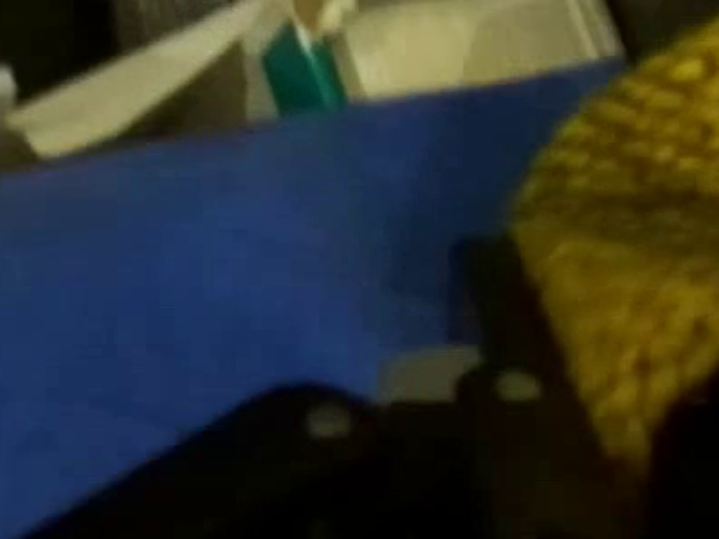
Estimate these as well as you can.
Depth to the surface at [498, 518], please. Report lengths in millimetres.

Estimated at 101 millimetres.

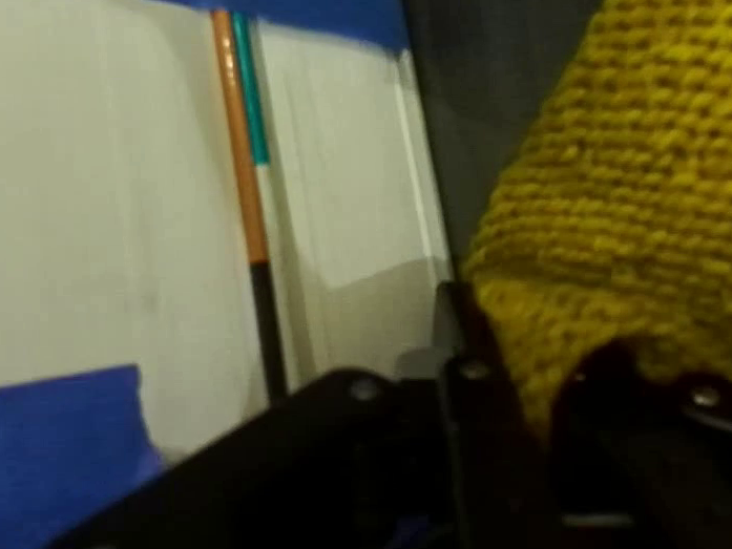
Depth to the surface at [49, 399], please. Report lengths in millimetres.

Estimated at 122 millimetres.

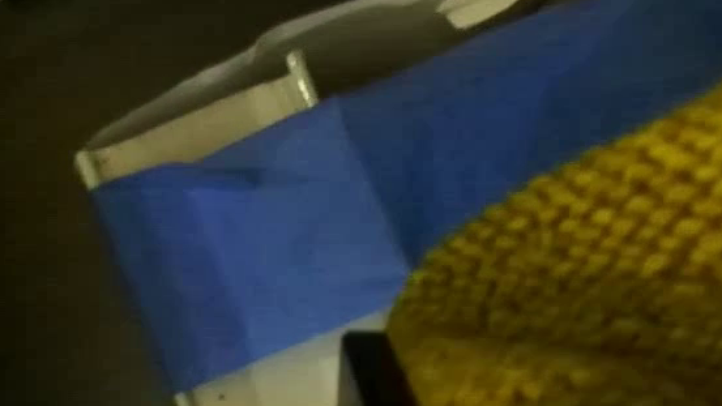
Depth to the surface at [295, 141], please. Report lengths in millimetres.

Estimated at 211 millimetres.

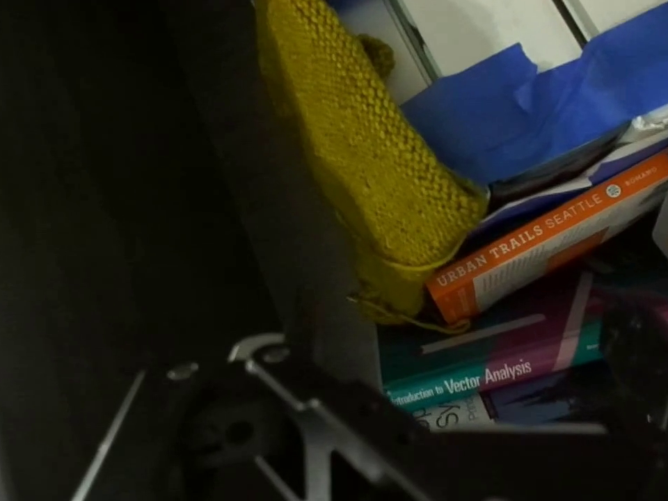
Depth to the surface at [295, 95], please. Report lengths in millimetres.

Estimated at 285 millimetres.

